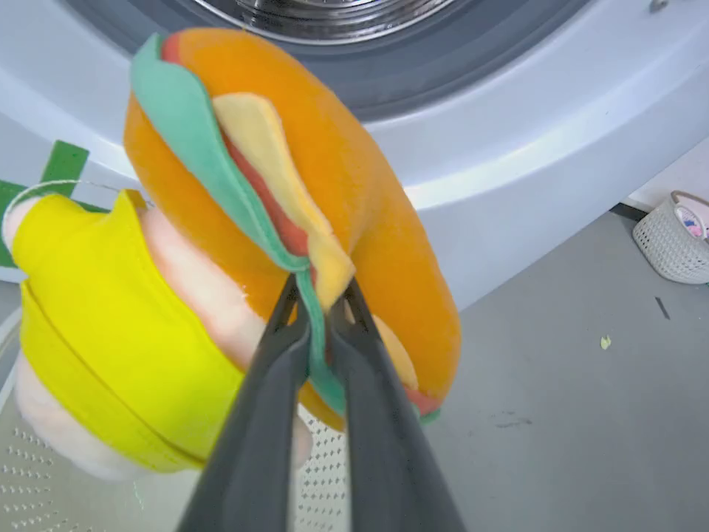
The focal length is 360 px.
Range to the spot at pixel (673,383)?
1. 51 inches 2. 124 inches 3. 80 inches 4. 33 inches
4.
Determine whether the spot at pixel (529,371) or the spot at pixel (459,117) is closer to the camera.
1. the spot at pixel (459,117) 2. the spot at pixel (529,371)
1.
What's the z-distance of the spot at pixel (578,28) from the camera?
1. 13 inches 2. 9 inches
2.
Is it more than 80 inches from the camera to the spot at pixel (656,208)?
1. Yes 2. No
2.
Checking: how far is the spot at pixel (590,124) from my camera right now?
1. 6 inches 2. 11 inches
2.
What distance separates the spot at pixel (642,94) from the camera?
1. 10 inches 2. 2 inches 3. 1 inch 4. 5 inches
1.
